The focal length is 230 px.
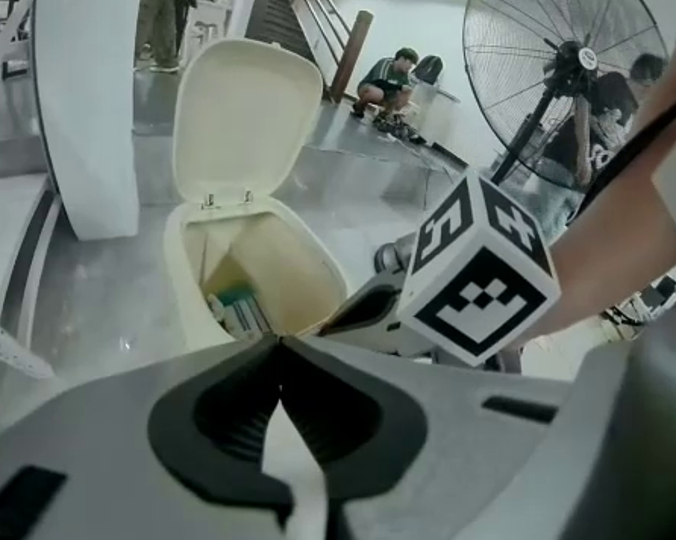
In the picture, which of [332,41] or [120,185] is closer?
[120,185]

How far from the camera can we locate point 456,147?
2902mm

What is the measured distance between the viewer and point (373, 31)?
2904mm

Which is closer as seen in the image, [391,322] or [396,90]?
[391,322]

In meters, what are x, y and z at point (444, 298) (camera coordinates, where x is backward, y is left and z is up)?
(-0.122, -0.056, -0.016)

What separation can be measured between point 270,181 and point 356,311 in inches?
10.42

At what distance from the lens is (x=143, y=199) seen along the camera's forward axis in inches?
26.47

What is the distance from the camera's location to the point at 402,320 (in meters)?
0.137

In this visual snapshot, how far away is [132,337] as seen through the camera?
46.1 cm

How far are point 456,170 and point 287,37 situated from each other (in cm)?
304.4

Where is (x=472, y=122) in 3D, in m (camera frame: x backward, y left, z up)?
(-2.652, -1.954, 1.884)

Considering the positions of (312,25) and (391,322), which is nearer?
(391,322)

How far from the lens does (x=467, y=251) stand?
0.356 ft

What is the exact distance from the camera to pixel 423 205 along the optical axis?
6.728 feet

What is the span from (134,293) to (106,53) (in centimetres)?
67.4

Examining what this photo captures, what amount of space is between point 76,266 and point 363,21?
3.568 m

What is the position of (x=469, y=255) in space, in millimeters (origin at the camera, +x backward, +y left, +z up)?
(-109, -63, 5)

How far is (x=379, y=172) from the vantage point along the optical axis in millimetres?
1376

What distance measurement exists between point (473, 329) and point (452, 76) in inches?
157.18

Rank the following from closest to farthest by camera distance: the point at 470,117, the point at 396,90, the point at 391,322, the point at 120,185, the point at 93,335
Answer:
the point at 391,322, the point at 93,335, the point at 120,185, the point at 396,90, the point at 470,117

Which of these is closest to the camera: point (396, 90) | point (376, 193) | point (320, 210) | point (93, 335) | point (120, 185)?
point (93, 335)

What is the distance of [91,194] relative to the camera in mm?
400

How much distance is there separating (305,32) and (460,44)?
242.0 centimetres
